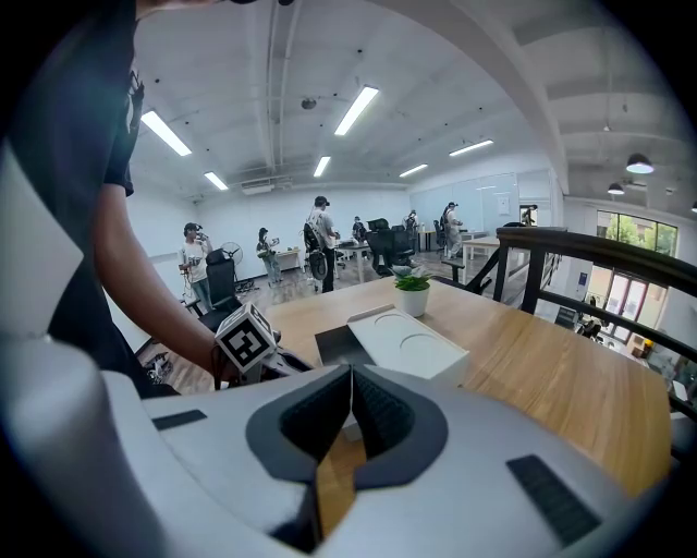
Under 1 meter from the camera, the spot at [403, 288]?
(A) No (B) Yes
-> B
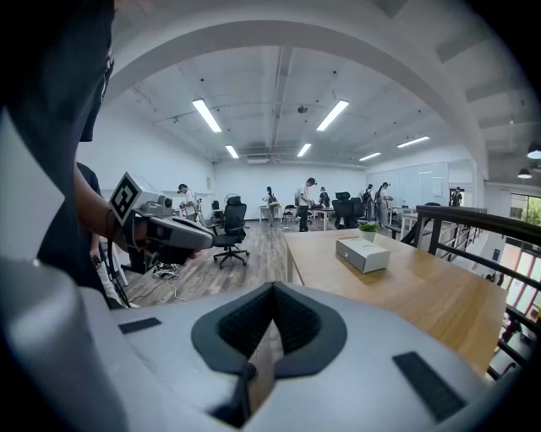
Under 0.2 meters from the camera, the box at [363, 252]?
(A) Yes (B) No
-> B
